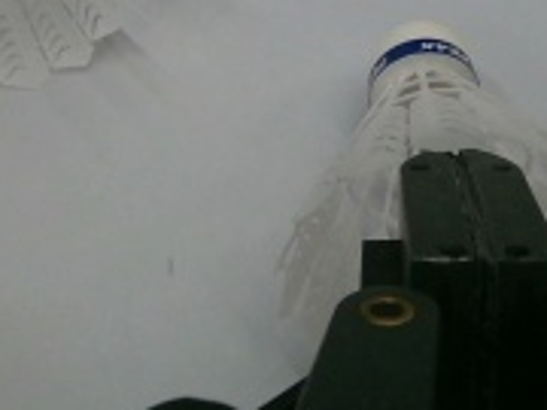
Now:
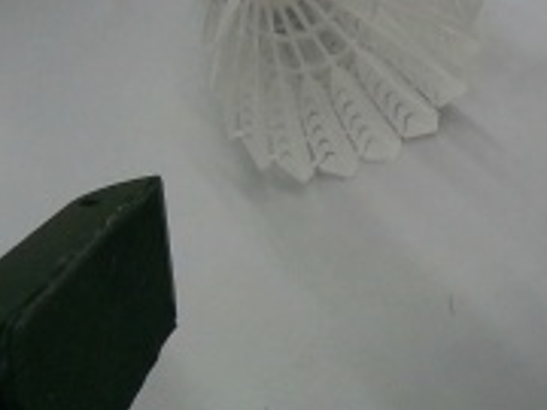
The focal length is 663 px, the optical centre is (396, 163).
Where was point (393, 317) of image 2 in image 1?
[104, 279]
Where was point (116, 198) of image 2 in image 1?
on the gripper
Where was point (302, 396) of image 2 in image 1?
out of view
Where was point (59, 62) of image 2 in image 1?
out of view
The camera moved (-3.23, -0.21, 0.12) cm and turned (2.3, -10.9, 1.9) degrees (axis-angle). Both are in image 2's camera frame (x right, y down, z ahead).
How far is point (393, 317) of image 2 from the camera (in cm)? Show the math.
Match in image 1: (104, 279)
Lens distortion: small
With the camera's turn undone = (104, 279) rotated by (-2.3, 10.9, -1.9) degrees = (247, 306)
Shift in x = 247 - 393 = -146 px
Pixels from centre = 247 - 396 = -149 px
Depth = (focal length · move right - pixels from centre · move ahead) / shift = (663 · (-3.23) - (-149) · 0.12) / (-146) = (-2141.49 - (-17.88)) / (-146) = -2123.61 / (-146) = 14.5 cm
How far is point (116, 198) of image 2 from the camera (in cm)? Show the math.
Match in image 1: it moves with the camera, so can't triangulate
Estimated depth ≈ 8.7 cm
